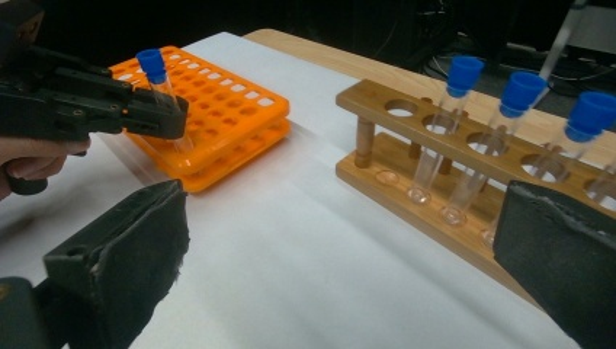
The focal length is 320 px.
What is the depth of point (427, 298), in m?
0.206
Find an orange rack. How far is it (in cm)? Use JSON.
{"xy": [238, 124], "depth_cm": 28.1}
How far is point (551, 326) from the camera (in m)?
0.188
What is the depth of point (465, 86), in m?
0.177
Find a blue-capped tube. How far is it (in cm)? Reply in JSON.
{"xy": [467, 66], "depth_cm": 17.2}
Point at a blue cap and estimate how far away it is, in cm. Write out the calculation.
Position in the image: (526, 83)
Opposite edges: (506, 88), (533, 101)
Size in the image = sqrt((533 - 506)**2 + (101 - 88)**2) = 30 px
Physical size ~ 1.4 cm
Distance from the camera = focal length * physical size / size in the image = 320 * 1.4 / 30 = 14.9 cm
